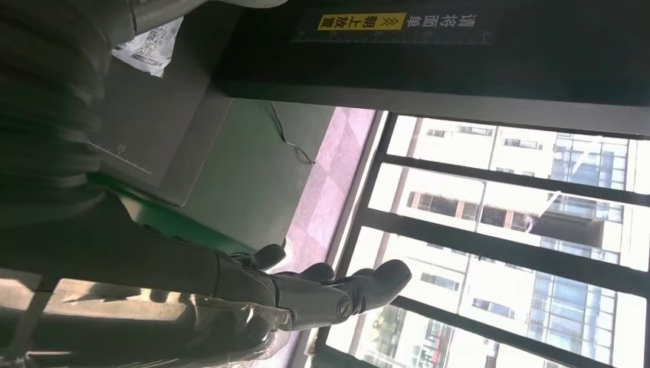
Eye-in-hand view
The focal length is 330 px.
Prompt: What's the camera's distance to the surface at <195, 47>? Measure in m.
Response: about 0.360 metres

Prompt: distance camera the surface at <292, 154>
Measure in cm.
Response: about 61.1 centimetres

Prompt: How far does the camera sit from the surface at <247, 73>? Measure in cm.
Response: about 36.5 centimetres

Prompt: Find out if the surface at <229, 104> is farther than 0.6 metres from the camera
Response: no

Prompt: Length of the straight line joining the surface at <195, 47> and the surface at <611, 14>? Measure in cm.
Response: about 36.9 centimetres

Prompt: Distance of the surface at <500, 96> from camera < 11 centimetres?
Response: no

